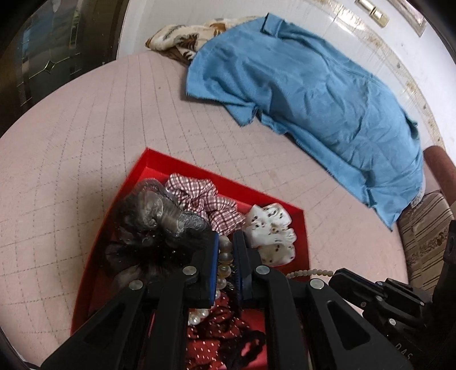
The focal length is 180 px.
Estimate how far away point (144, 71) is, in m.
0.36
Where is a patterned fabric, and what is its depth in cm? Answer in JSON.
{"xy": [197, 195], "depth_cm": 18.4}
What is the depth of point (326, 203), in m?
0.35
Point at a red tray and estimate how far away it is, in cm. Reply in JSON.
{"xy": [156, 165], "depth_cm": 20.7}
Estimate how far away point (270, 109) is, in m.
0.43
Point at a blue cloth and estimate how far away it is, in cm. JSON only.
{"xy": [270, 68], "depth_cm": 36.1}
